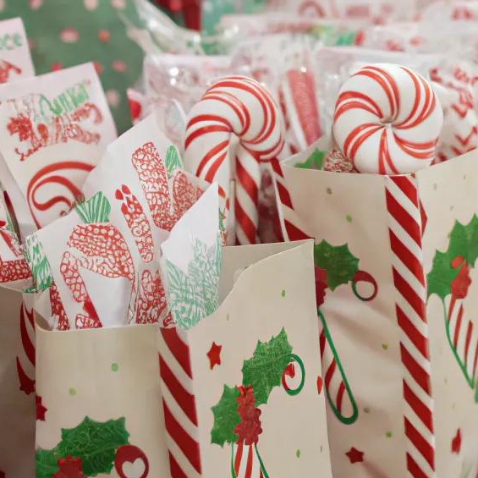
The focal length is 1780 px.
Operator: The candy cane striped lollipop @ 248,136 less wide than 5cm? Answer in JSON.
Robot: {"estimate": false}
Operator: i need the depth for the candy cane striped lollipop @ 248,136
Measure in centimeters. Answer in JSON.
Robot: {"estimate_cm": 115.3}
